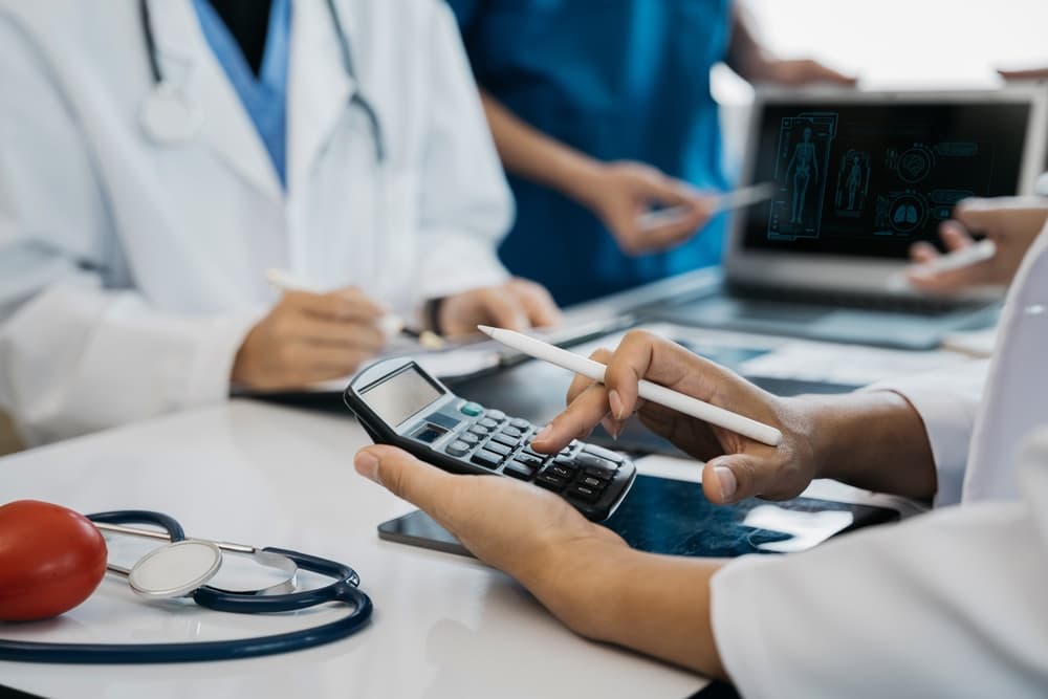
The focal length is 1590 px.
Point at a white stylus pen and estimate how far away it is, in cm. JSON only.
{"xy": [642, 388], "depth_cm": 80.4}
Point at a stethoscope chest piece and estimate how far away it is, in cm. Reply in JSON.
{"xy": [175, 569], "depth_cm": 75.9}
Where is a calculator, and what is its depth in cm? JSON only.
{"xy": [481, 437], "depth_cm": 82.5}
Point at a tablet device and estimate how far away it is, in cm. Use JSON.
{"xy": [689, 521], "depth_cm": 83.5}
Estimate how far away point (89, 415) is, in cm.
116.7
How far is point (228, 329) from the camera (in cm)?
115.6
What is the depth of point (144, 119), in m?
1.248
